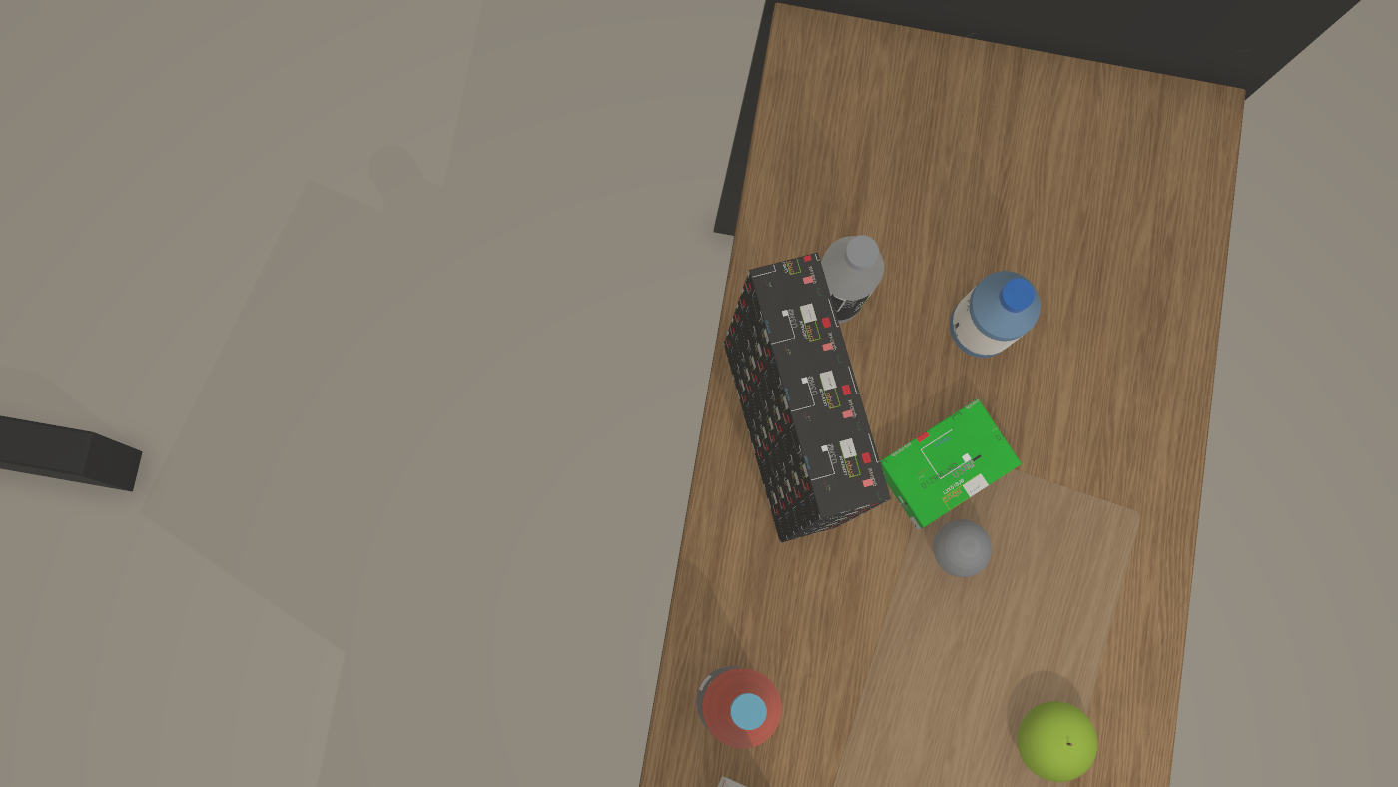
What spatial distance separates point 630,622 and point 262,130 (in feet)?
3.330

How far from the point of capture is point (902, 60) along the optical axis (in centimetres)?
153.2

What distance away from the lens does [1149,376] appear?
1488 millimetres

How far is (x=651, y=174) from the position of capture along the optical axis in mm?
2416

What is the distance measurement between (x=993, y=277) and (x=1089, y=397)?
19.0cm

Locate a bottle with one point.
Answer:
(738, 706)

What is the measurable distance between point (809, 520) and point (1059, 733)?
0.356 m

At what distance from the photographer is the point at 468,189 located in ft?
7.856

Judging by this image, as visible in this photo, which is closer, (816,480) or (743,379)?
(816,480)

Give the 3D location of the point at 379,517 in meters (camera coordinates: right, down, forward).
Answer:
(-0.508, 0.198, 2.296)

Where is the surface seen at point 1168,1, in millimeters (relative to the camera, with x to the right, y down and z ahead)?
(453, -378, 1391)

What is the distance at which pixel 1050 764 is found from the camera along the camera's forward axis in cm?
135.3

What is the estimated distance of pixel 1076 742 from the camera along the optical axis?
53.22 inches

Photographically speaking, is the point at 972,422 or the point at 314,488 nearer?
the point at 972,422

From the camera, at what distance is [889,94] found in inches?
60.04

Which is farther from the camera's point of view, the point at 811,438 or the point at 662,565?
the point at 662,565

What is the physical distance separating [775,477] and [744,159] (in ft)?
2.616

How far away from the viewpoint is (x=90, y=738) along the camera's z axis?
221.5 cm
